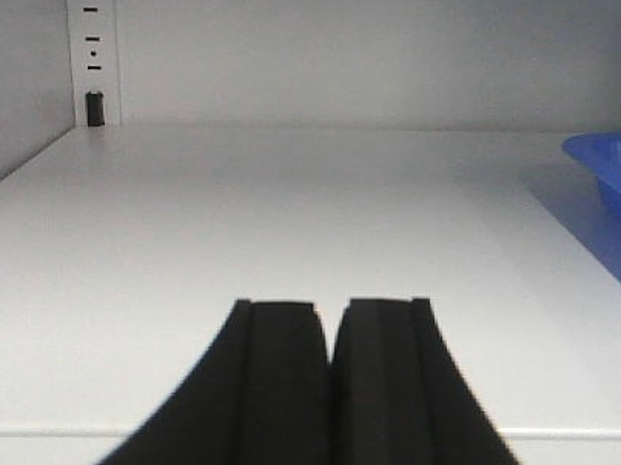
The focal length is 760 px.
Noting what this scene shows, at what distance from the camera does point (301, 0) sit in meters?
0.507

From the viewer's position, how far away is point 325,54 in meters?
0.522

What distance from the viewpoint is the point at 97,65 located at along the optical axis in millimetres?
517

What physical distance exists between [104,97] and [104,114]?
0.012 meters

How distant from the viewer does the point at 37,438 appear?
203mm

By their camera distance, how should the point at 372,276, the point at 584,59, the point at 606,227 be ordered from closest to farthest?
1. the point at 372,276
2. the point at 606,227
3. the point at 584,59

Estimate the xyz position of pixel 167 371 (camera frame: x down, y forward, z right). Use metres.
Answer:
(0.041, 0.233, -0.043)

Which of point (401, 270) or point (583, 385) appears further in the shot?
point (401, 270)

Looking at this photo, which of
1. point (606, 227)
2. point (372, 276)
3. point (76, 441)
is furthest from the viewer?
point (606, 227)

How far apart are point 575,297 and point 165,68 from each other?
34.1 cm

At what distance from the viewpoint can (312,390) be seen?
9.2 cm

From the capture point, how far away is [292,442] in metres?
0.084

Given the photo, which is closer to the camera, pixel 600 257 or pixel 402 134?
pixel 600 257

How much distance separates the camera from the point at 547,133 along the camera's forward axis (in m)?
0.534

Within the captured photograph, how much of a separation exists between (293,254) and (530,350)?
0.109 m

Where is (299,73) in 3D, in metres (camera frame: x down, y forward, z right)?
(-0.112, 0.527, -0.008)

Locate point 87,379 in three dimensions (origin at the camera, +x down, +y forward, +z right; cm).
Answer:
(4.2, 22.8, -6.5)

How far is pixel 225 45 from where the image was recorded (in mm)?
518

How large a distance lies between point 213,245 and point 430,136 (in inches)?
9.42

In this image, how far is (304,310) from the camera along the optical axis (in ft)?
0.374

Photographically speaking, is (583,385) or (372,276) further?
(372,276)

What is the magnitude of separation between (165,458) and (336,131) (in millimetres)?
457

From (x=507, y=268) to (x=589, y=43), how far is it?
0.927ft
